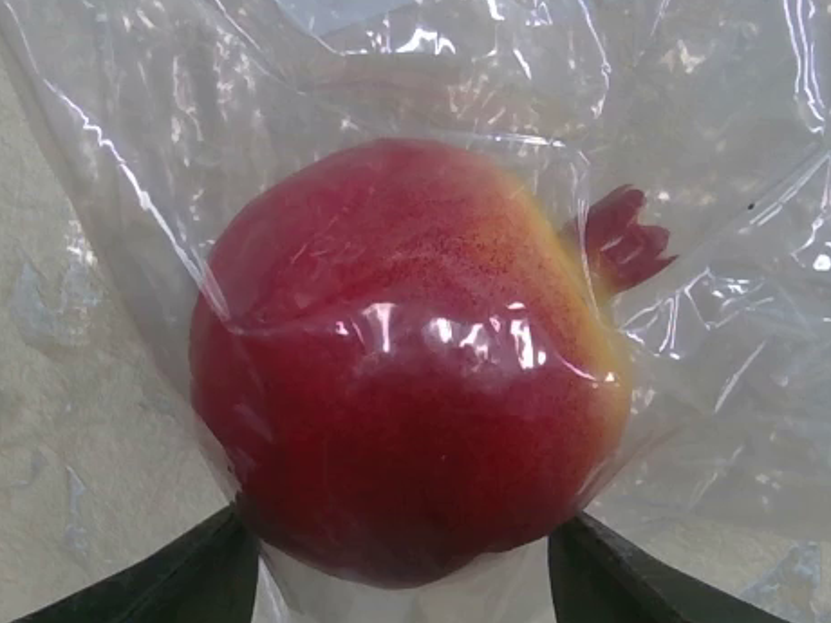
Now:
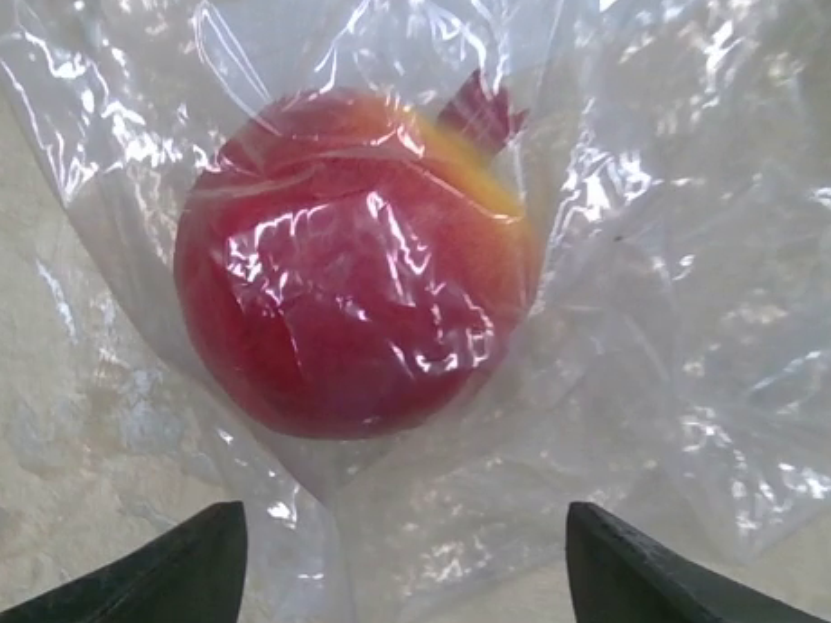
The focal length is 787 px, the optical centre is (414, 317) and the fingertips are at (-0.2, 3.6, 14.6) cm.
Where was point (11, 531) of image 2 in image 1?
[9, 417]
